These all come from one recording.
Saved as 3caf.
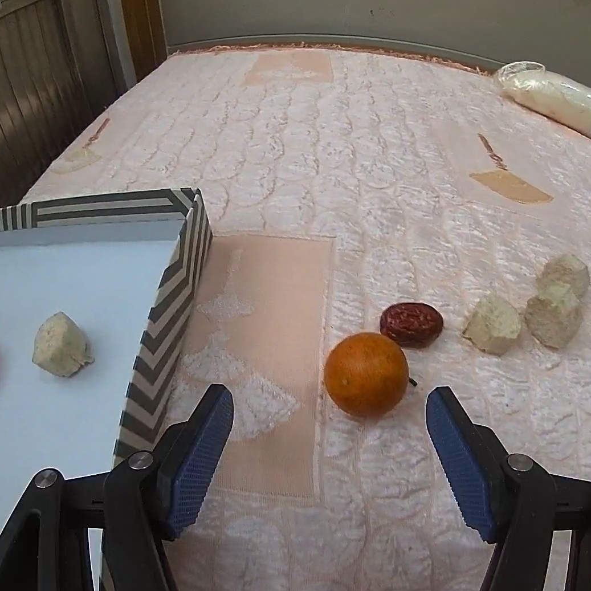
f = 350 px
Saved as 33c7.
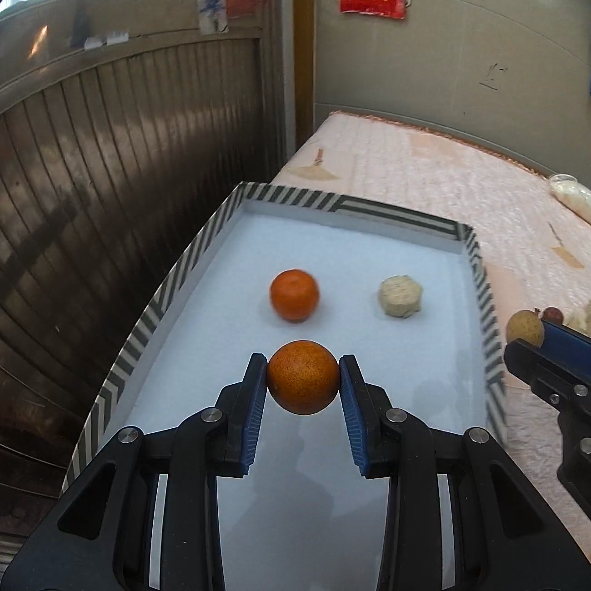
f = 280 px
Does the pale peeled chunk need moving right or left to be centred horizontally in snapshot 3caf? Right
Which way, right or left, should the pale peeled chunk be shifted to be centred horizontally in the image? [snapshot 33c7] Left
